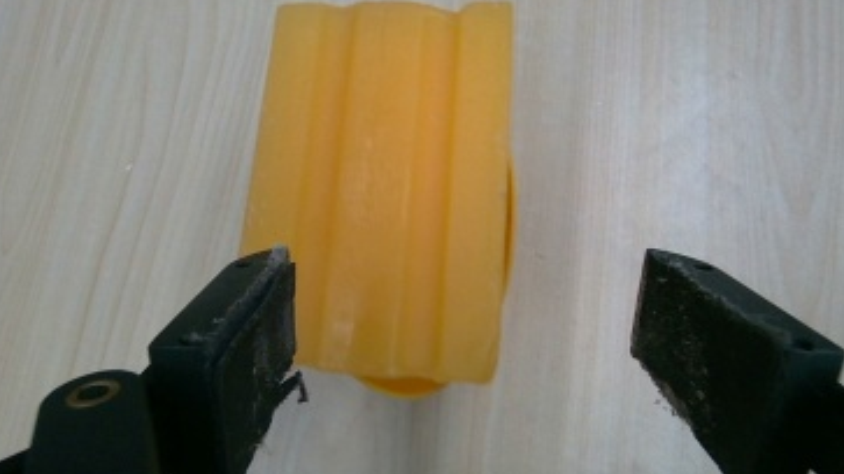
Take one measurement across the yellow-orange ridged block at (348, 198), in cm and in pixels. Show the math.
True size ≈ 7.0 cm
Edges: (249, 198), (510, 198)
Size in the image = 510 − 249 = 261 px
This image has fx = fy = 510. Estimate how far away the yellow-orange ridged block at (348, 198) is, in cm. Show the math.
Distance from the camera = focal length × true size / size in the image = 510 × 7.0 / 261 = 13.7 cm
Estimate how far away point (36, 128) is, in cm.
25.2
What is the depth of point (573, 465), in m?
0.195
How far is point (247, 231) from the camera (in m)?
0.137
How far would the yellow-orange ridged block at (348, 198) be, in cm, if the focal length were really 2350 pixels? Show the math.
Distance from the camera = focal length × true size / size in the image = 2350 × 7.0 / 261 = 63.0 cm
